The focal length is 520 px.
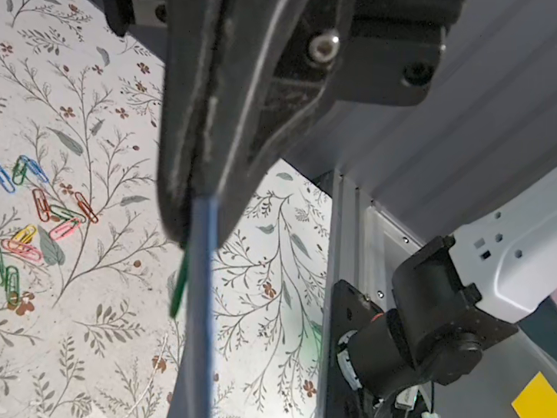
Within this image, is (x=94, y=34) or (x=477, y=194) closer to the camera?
(x=94, y=34)

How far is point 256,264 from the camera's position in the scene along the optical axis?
0.50 metres

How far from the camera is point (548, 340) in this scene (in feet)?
2.74

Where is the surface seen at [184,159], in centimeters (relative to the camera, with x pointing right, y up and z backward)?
(-1.8, 0.8, -9.3)

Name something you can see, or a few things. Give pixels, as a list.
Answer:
- green paperclip (179, 285)

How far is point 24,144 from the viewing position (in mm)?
391

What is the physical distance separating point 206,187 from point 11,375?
0.26 m

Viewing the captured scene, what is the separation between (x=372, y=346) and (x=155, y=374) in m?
0.21

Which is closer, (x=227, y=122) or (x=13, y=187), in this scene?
(x=227, y=122)

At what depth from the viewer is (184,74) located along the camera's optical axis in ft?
0.30

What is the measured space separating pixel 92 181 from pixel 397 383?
0.31m

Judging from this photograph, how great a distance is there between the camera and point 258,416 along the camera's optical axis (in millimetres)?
392

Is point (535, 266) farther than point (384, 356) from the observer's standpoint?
No

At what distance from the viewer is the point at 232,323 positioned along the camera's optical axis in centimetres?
43.2

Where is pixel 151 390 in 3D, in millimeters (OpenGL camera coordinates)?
(-89, -118, -339)

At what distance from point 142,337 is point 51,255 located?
8.6 centimetres

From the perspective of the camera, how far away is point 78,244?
1.215ft

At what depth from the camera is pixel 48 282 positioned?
33.5 centimetres
